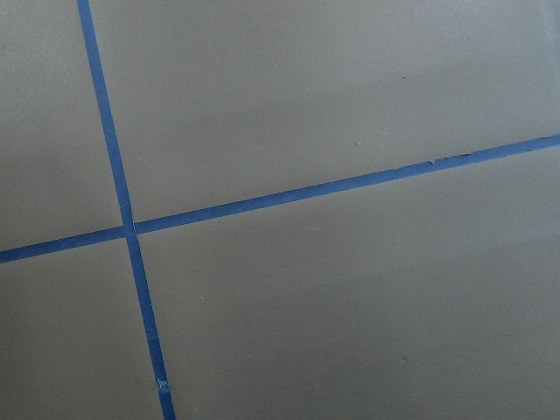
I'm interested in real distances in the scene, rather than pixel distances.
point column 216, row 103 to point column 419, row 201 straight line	7.7 inches
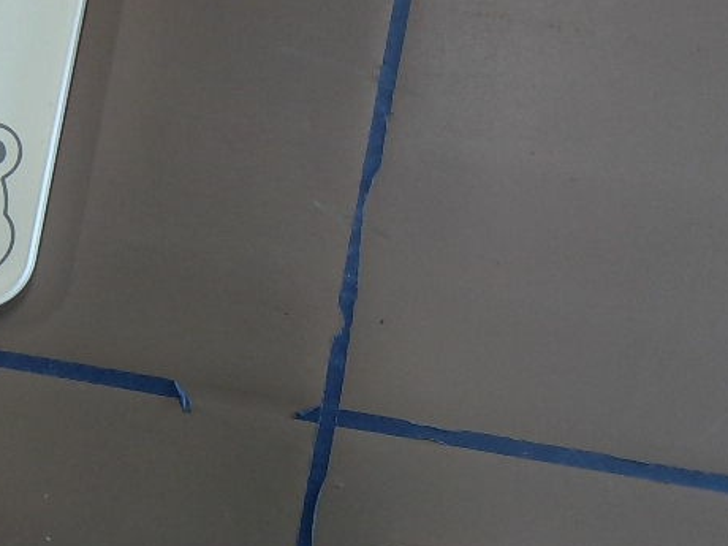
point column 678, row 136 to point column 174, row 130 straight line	11.5 inches
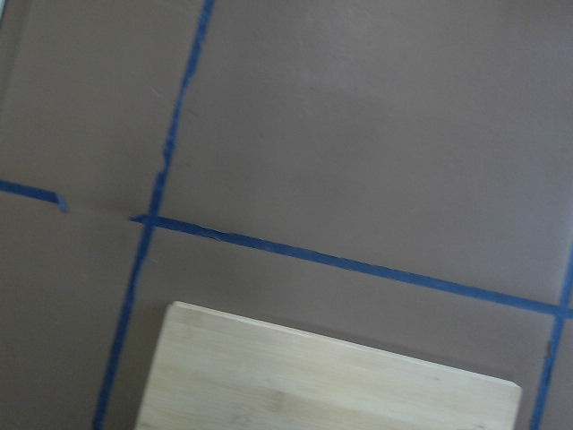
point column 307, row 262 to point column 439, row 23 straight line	10.5 inches
